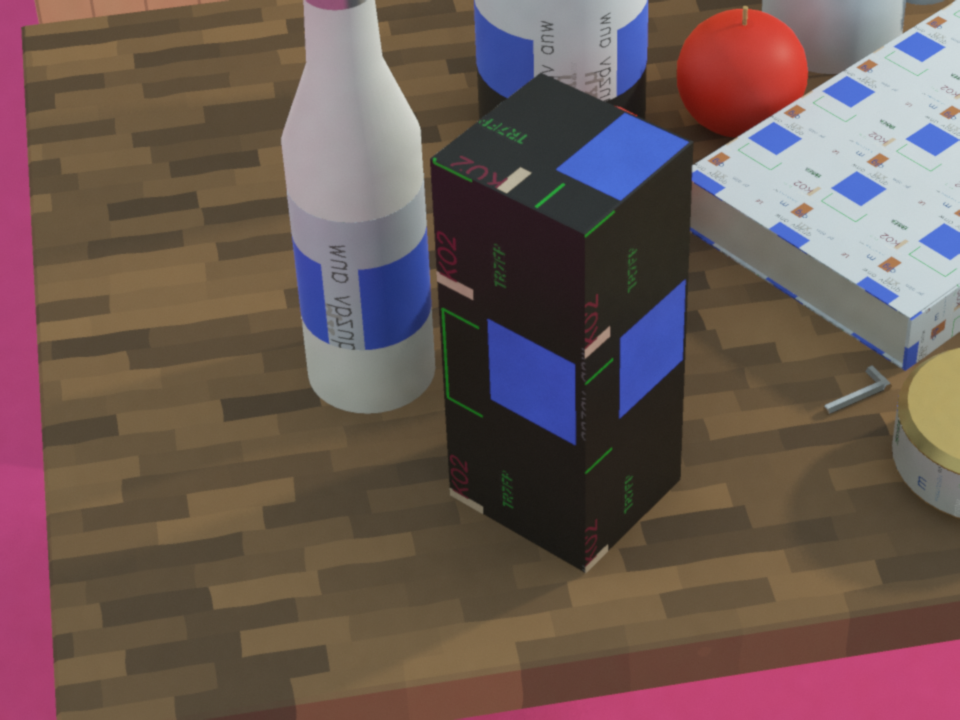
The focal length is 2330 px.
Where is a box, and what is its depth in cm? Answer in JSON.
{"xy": [563, 315], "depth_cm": 90.7}
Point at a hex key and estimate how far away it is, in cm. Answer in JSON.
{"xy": [861, 393], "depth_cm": 107.0}
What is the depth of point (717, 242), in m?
1.153
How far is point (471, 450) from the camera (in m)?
1.005
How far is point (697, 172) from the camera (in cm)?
114.5
